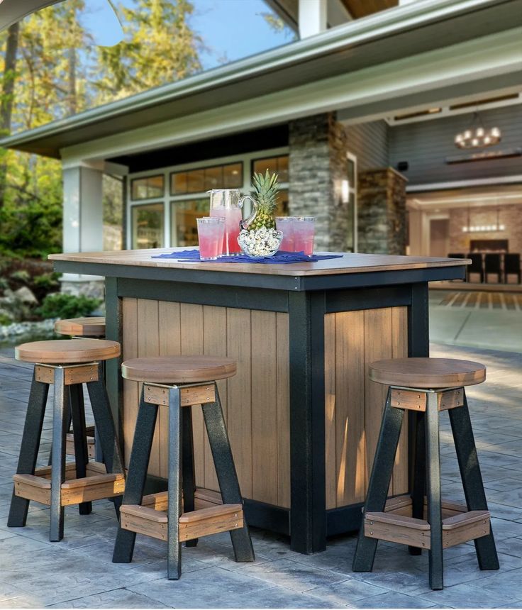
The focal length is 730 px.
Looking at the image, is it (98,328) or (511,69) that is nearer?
(98,328)

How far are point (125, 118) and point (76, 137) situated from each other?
70.5 inches

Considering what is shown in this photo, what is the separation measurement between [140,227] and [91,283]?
1.59 meters

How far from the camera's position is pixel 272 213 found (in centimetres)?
290

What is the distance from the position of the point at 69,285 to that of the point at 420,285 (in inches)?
414

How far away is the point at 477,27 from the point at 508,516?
4.71 m

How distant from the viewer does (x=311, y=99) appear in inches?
326

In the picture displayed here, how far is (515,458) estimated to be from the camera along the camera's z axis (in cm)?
387

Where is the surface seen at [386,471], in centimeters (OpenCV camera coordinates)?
(41, 54, 239)

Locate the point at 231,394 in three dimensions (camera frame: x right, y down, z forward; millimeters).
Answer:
(-113, 342, 2801)

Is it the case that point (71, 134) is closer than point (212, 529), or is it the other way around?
point (212, 529)

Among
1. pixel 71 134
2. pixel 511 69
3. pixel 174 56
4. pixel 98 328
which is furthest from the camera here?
pixel 174 56

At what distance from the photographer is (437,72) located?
700 cm

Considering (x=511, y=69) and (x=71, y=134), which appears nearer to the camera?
(x=511, y=69)

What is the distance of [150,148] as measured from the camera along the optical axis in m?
10.9

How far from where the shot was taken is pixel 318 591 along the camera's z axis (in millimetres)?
2205

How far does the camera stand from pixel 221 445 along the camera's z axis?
2.45m

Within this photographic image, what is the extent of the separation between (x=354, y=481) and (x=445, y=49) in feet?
17.5

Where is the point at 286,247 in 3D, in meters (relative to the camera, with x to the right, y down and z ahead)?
(0.11, -0.24, 3.09)

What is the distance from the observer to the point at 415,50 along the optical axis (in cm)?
696

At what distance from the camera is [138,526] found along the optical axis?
2428mm

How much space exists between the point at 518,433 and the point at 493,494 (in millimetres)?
1289

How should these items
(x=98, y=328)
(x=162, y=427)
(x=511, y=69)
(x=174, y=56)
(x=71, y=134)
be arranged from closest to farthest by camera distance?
(x=162, y=427), (x=98, y=328), (x=511, y=69), (x=71, y=134), (x=174, y=56)
